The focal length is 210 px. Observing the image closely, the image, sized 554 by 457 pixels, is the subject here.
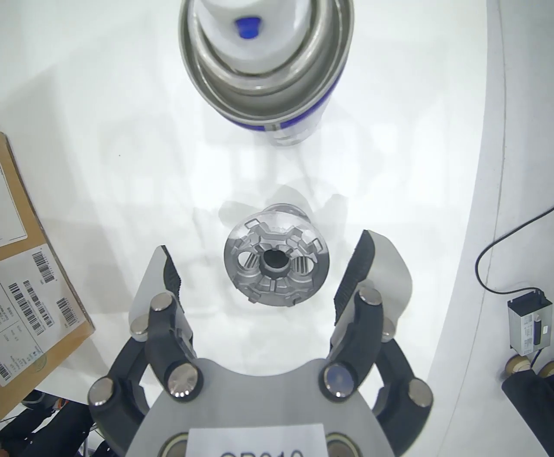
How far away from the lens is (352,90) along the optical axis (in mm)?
130

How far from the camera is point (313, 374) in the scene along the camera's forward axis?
0.209 feet

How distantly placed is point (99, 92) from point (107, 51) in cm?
3.0

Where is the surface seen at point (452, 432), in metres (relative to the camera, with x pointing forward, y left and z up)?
(0.985, -0.973, -1.096)

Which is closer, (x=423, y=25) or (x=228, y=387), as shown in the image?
(x=228, y=387)

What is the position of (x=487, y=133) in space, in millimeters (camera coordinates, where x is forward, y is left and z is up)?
(585, -664, 286)

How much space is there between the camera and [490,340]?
2.623 ft

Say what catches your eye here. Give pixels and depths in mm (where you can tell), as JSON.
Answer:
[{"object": "desk", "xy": [108, 152], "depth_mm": 168}, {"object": "toothed metal hub", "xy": [278, 272]}]

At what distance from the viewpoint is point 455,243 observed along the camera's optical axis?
15.2 cm

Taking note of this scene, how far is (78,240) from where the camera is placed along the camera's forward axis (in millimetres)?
206

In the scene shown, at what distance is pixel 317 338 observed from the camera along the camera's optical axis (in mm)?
201

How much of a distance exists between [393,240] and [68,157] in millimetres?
282

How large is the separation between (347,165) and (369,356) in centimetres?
11.9

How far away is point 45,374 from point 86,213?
0.550ft

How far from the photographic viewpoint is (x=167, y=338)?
67 mm

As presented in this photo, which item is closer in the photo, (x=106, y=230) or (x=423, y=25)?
(x=423, y=25)

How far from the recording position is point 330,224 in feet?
0.534

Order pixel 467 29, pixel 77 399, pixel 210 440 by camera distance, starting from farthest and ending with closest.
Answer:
pixel 77 399 → pixel 467 29 → pixel 210 440
